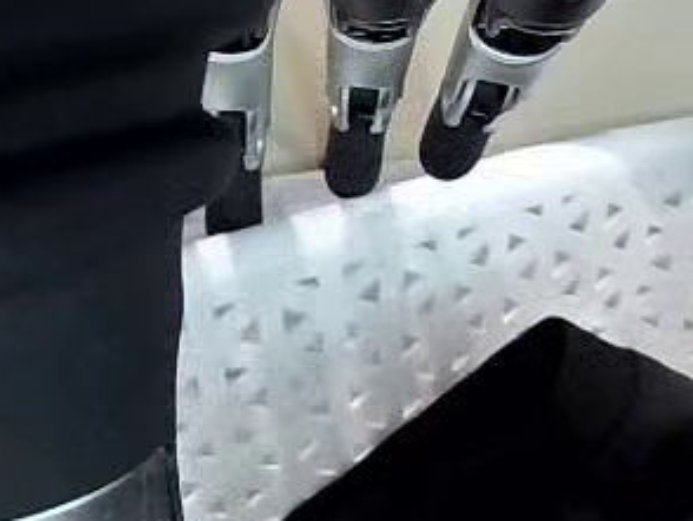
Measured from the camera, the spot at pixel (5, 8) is 4.0 cm away.
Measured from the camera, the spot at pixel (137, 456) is 5.7 cm away.
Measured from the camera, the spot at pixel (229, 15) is 5.4 cm away.
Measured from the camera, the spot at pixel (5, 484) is 5.0 cm away.
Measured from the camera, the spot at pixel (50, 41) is 4.3 cm away.
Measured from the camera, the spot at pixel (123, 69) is 4.7 cm away.
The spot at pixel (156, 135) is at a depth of 5.1 cm.
